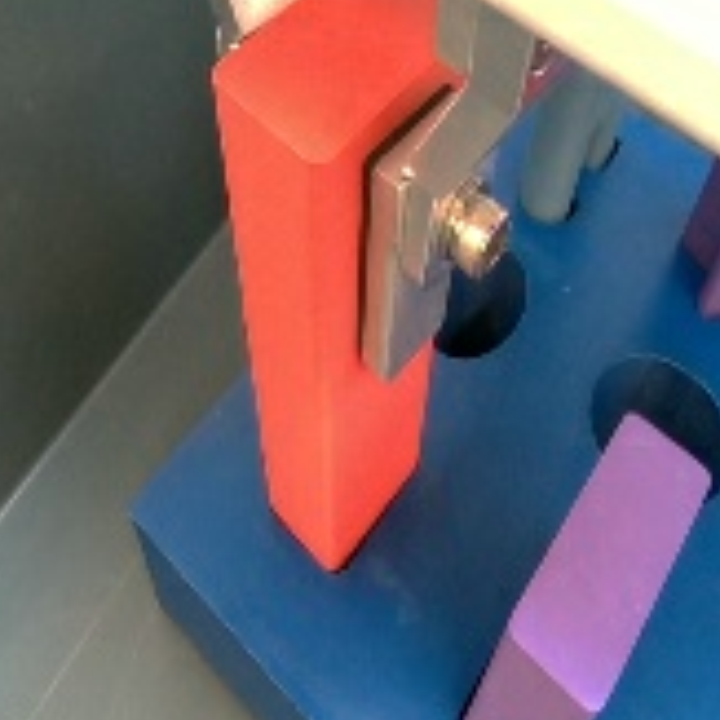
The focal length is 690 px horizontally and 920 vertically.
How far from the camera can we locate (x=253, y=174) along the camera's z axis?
0.380ft

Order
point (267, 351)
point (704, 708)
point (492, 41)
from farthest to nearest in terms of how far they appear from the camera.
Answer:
1. point (704, 708)
2. point (267, 351)
3. point (492, 41)

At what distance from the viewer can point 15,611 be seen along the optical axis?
22.8cm

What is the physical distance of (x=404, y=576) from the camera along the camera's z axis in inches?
7.53

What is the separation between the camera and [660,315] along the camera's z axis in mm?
245

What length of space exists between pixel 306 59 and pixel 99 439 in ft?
0.612

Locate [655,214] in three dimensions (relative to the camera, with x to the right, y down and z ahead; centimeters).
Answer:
(11.1, -4.1, 27.0)

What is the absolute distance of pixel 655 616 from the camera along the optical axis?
0.191m

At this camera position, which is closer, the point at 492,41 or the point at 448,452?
the point at 492,41

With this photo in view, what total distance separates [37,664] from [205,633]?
65 millimetres

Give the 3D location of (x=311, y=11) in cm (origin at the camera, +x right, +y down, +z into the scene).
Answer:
(-0.9, -4.5, 12.1)

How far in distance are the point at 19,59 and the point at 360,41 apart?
163mm

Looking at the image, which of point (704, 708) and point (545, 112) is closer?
point (704, 708)

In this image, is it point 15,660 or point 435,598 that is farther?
point 15,660

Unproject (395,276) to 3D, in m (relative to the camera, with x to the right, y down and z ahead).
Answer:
(0.006, -0.011, 0.121)

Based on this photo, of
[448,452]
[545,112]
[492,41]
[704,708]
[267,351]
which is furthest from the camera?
[545,112]

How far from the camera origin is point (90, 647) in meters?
0.225

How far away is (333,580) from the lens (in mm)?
189

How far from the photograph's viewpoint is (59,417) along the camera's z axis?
263 millimetres

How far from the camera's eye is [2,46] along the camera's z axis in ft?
0.725

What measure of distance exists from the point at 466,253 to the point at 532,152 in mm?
163

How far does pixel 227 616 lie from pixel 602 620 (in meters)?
0.097

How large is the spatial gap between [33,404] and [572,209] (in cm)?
21.2
